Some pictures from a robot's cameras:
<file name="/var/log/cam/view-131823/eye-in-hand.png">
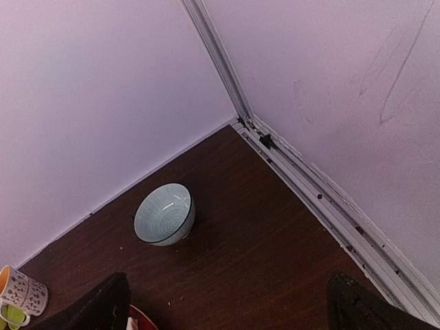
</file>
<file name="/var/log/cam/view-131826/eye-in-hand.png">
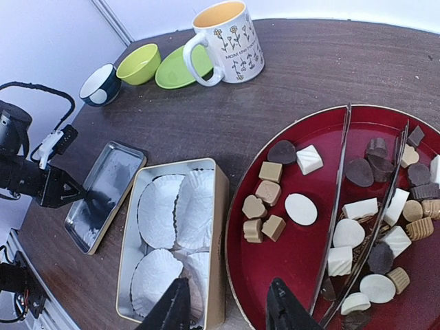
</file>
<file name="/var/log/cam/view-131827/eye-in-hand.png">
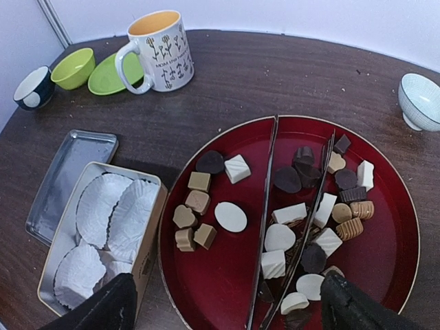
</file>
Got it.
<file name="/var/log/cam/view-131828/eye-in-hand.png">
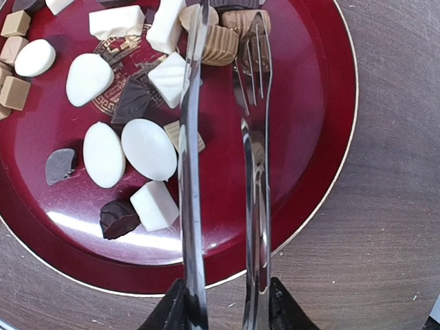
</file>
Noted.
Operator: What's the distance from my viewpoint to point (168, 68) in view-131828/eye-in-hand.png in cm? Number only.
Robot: 12.8
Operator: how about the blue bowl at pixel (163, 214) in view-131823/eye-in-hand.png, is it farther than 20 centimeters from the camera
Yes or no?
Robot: yes
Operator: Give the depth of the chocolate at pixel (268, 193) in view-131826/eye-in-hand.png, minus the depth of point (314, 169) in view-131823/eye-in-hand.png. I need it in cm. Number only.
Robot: -13.9
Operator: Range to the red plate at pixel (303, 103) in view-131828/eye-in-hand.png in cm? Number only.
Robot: 15.2
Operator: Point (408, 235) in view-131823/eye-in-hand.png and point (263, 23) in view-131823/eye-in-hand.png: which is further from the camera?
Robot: point (263, 23) in view-131823/eye-in-hand.png
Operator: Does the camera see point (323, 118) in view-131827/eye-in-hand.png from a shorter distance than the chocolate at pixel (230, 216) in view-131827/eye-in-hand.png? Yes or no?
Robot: no
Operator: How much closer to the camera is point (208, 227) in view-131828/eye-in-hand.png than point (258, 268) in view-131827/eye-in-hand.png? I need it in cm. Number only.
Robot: 5.5
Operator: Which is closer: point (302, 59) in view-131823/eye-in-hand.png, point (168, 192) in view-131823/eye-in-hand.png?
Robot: point (302, 59) in view-131823/eye-in-hand.png
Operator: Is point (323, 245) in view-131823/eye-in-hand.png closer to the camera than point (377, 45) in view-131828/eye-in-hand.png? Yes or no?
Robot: no
